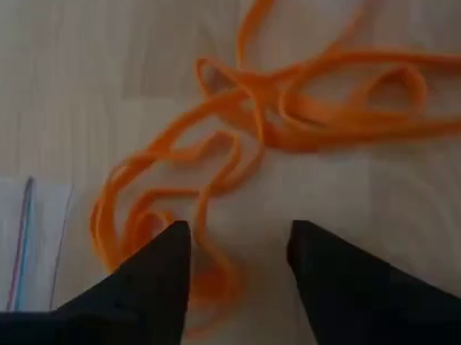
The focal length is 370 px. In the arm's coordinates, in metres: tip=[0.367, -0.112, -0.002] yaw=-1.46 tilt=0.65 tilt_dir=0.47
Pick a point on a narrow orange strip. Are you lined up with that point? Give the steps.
Narrow orange strip: pixel (321, 126)
Going straight down, the gripper lands at: (246, 237)
Error right in the picture: about 0.025 m
Error up in the picture: about 0.030 m
Picture right, in the arm's axes = (cos(yaw), sin(yaw)) = (cos(-1.46), sin(-1.46)) = (0.111, -0.994)
Picture up, in the arm's axes = (-sin(yaw), cos(yaw)) = (0.994, 0.111)
Move = error right * picture right + error up * picture up = 0.025 * (0.111, -0.994) + 0.030 * (0.994, 0.111) = (0.033, -0.022) m
Target = tip + move = (0.367, -0.112) + (0.033, -0.022) = (0.400, -0.134) m
Distance to move = sqrt(0.033^2 + (-0.022)^2) = 0.040 m
Lined up (within 0.02 m)? 0.040 >= 0.02, so no
